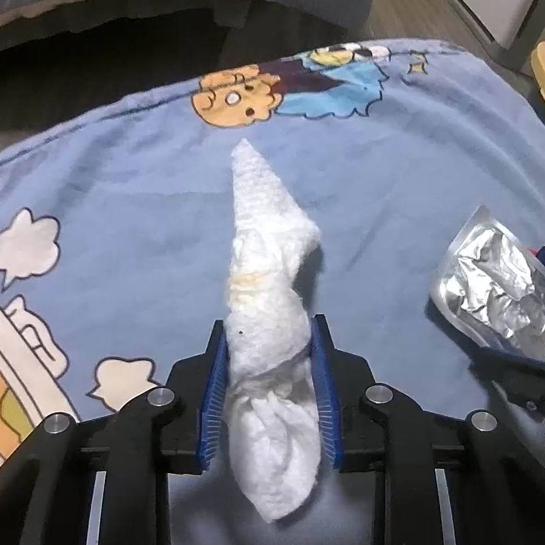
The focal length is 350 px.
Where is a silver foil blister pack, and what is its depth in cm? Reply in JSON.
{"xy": [491, 289], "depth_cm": 13.7}
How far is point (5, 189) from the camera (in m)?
0.160
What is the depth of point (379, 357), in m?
0.138
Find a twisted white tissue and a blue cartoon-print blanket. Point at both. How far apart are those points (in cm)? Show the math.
Twisted white tissue: pixel (269, 408), depth ≈ 10.4 cm
Blue cartoon-print blanket: pixel (54, 279), depth ≈ 14.4 cm
Gap in the image plane ≈ 10.9 cm
Depth gap = 14.4 - 10.4 = 4.0 cm
Total distance = √(gap in the image plane² + depth gap²) = √(10.9² + 4.0²) = 11.6 cm
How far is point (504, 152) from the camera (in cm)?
18.6
